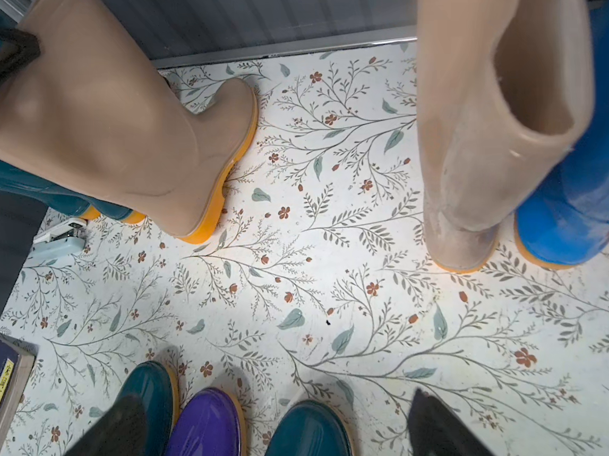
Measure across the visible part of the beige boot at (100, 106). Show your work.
Actual size ≈ 23.6 cm
Opposite edges: (32, 61), (223, 188)
Size in the image = √((223 − 32)² + (188 − 61)²) = 229 px
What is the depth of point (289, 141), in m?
0.494
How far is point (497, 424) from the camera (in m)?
0.298
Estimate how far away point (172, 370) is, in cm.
44.7
